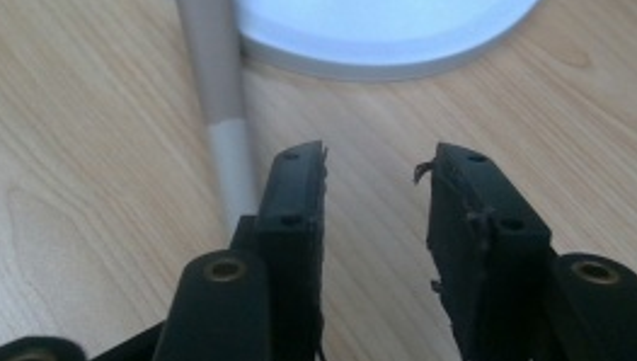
Prompt: Of the two, the spot at pixel (451, 25) and the spot at pixel (146, 279), which one is farther back?
Response: spot at pixel (451, 25)

Prompt: Report the depth value at the spot at pixel (362, 175). Answer in centimetres. No need to be exact. Just the number.
Response: 21

Prompt: Could you estimate how far the spot at pixel (449, 83) is from the camera? Answer in centimetres. No need to be exact. Just the number.
Response: 22

